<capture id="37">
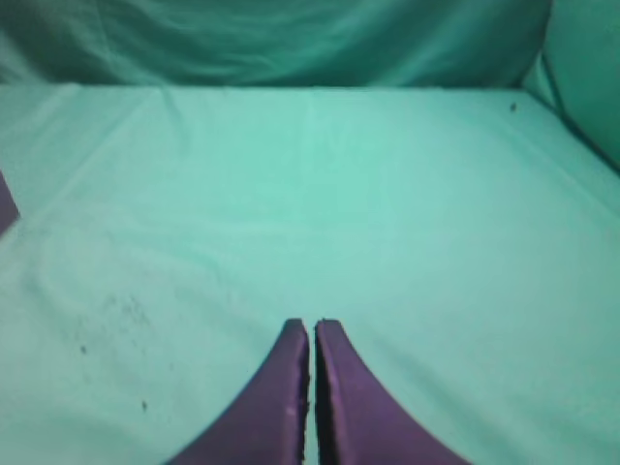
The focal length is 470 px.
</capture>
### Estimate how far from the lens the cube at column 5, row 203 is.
38.0 cm

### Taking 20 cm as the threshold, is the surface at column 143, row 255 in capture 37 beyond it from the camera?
Yes

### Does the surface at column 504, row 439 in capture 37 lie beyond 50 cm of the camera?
No

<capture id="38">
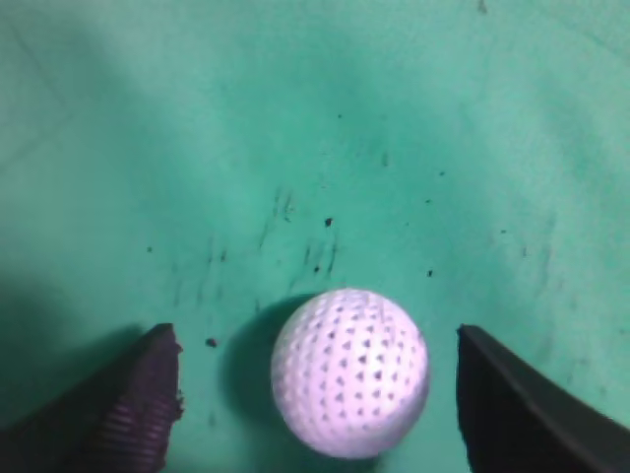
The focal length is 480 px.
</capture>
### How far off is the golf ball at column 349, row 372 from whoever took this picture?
11.7 cm

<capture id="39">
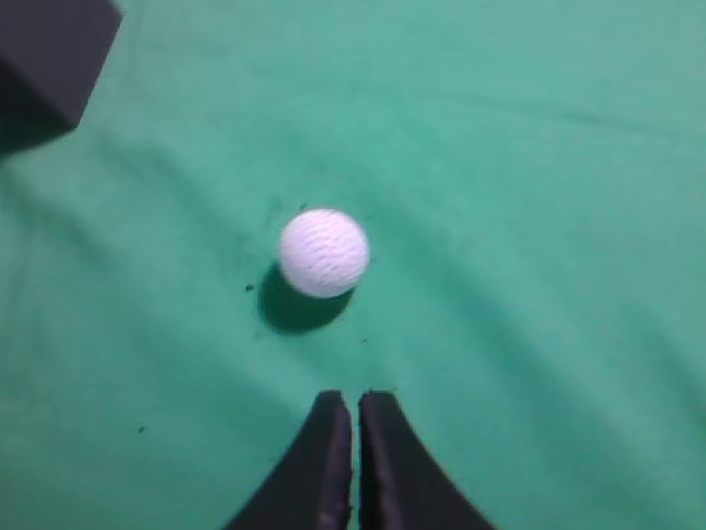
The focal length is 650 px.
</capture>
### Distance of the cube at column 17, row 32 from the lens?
28.3 cm

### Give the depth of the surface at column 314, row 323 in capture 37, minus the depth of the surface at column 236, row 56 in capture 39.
-25.2 cm

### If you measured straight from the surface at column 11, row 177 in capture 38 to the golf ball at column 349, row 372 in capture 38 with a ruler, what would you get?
11.8 cm

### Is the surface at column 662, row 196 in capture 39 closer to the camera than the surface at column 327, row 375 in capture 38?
No

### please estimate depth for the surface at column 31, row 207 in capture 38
15.1 cm

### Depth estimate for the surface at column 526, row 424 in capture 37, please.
23.5 cm

